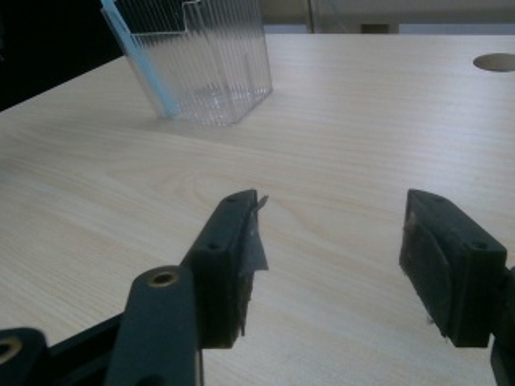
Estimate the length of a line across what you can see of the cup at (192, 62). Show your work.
Actual span ~ 12.6 cm
Opposite edges: (129, 62), (267, 62)
Apparent span = 267 - 129 = 138 px
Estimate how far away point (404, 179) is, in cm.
23.1
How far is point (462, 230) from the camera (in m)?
0.075
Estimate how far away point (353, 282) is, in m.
0.178
